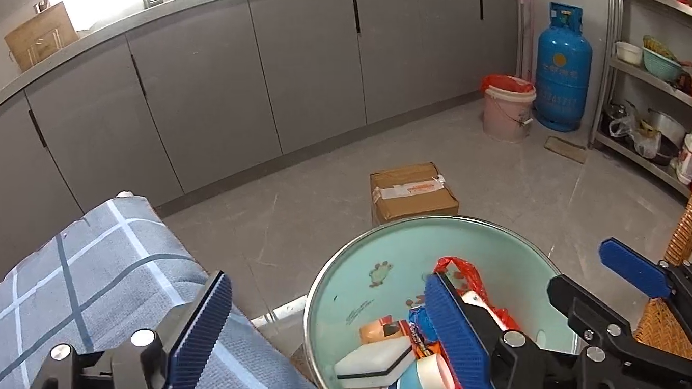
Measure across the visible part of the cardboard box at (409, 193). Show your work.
True size ~ 21.6 cm
Edges: (371, 198), (448, 188)
Apparent size = sqrt((448 - 371)**2 + (198 - 188)**2) = 78 px
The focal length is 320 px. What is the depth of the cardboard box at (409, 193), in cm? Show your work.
Depth = focal length * true size / apparent size = 320 * 21.6 / 78 = 88.6 cm
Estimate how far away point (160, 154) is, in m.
1.01
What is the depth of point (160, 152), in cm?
100.6
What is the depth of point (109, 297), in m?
0.25
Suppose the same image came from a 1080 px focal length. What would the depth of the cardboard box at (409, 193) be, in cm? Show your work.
Depth = focal length * true size / apparent size = 1080 * 21.6 / 78 = 299.1 cm
